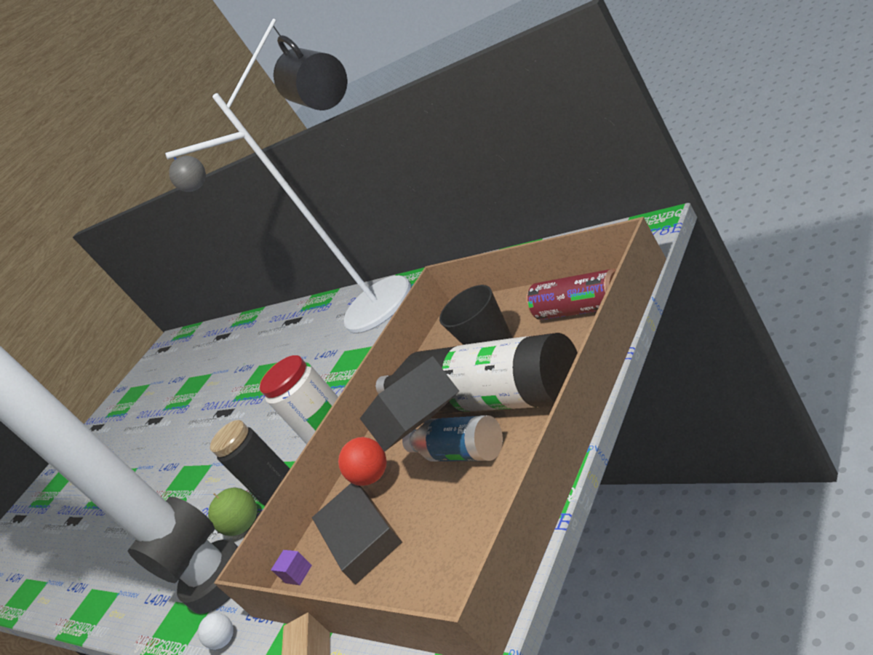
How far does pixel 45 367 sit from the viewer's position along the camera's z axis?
331.2 centimetres

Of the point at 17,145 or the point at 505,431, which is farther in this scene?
the point at 17,145

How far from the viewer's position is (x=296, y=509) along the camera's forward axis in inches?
44.50

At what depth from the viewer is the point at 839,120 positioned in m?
2.375

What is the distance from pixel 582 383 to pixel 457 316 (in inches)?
12.12

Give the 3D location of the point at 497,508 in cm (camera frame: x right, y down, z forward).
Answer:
(6.9, 20.6, 95.8)

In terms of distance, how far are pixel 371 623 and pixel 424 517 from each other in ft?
0.568

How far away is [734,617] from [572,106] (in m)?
0.896

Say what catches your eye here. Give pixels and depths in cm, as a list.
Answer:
- jar (249, 459): 119.0 cm

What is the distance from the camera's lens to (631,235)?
3.737 feet

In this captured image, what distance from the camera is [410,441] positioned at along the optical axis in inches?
42.92

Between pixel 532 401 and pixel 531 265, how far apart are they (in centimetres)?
31.5

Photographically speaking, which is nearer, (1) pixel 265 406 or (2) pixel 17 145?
(1) pixel 265 406

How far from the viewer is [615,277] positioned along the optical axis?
1.042 m

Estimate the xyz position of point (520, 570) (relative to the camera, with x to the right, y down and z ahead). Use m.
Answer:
(0.084, 0.243, 0.838)

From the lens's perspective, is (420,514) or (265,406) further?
(265,406)

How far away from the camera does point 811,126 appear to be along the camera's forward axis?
2.430 meters

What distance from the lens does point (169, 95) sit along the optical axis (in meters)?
4.589
